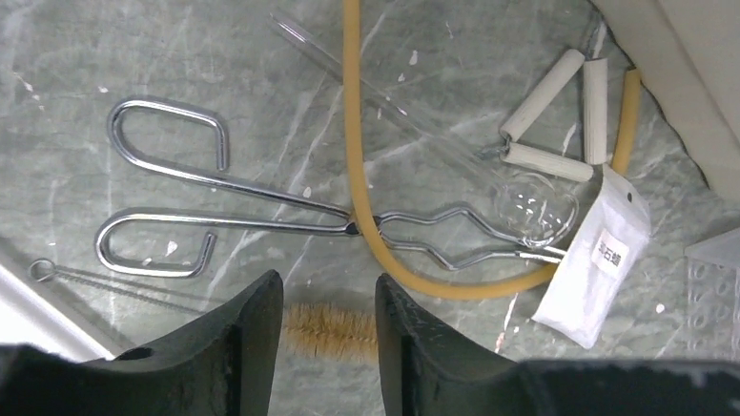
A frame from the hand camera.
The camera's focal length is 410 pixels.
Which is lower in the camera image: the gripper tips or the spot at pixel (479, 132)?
the gripper tips
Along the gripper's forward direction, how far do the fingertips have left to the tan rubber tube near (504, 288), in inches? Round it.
approx. 2 in
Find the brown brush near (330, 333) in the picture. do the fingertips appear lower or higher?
higher
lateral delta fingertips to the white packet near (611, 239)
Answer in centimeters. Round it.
15 cm right
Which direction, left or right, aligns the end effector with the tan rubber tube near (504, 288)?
right
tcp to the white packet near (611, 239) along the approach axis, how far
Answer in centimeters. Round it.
approx. 6 cm
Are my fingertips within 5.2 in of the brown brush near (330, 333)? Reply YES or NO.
YES
